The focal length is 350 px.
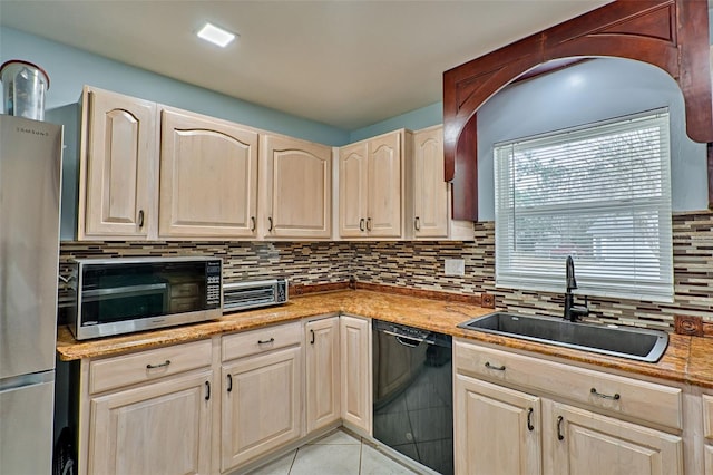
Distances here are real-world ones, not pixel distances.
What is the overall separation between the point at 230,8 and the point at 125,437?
1987mm

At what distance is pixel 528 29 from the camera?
69.4 inches

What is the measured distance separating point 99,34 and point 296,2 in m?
1.07

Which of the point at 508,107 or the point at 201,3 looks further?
the point at 508,107

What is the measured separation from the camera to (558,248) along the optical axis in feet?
6.86

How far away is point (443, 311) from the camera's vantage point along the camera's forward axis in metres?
2.24

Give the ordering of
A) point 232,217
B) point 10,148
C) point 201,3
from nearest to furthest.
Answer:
1. point 10,148
2. point 201,3
3. point 232,217

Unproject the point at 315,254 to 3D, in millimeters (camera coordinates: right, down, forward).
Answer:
(-357, 152, 3084)

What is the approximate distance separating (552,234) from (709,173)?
75 cm

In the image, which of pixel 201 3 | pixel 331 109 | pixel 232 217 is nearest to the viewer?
pixel 201 3

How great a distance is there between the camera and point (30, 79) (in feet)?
4.85

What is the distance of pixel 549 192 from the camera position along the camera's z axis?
6.97ft

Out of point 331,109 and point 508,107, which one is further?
point 331,109

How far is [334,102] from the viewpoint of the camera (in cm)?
266

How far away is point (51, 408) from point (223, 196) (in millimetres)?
1282

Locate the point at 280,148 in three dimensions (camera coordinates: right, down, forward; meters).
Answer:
(-0.53, -0.62, 2.45)

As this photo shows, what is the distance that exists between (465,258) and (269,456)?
1.79 m

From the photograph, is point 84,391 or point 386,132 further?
point 386,132

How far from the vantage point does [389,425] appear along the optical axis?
2117 mm

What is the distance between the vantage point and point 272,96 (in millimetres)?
2547

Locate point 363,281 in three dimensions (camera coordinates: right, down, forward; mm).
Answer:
(67, 406, 3240)

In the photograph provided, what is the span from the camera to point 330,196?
2.80 meters

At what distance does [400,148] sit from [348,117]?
0.77 m
